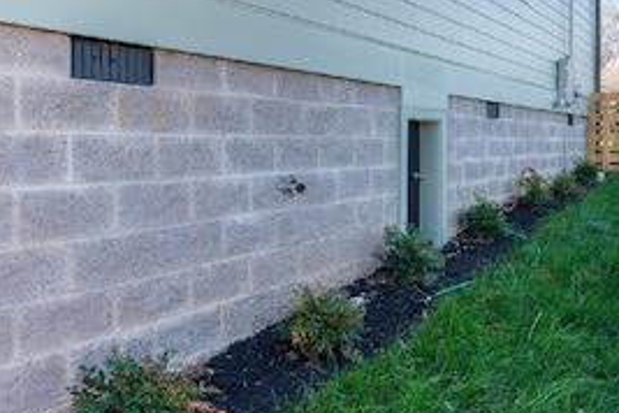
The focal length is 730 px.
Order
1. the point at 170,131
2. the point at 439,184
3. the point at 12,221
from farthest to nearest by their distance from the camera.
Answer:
the point at 439,184 → the point at 170,131 → the point at 12,221

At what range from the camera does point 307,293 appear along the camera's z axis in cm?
358

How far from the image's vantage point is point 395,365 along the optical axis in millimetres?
3099

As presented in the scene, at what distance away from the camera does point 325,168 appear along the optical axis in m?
4.17

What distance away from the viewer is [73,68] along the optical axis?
274 cm

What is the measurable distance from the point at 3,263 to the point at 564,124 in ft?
27.0

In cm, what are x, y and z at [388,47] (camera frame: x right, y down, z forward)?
(53, -106, 476)

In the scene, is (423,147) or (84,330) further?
(423,147)

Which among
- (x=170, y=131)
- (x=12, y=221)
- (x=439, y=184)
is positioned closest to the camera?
(x=12, y=221)

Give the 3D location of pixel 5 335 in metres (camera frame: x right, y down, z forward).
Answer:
(-0.94, 0.40, 2.57)

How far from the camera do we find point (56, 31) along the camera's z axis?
265 cm

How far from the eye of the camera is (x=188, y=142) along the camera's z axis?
127 inches

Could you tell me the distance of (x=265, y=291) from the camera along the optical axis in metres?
3.72

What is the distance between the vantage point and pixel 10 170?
256cm

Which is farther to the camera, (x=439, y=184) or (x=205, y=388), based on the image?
(x=439, y=184)

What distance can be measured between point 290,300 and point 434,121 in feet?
7.56

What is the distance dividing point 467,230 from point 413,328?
2.43 metres

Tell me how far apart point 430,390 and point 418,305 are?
1380 millimetres

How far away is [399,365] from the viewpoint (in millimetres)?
3101

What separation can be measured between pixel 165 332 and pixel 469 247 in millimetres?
3022

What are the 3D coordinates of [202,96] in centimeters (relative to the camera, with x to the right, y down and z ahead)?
(-44, -49, 329)

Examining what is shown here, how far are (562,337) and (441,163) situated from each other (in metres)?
2.47

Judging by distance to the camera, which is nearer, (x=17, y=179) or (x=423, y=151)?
(x=17, y=179)
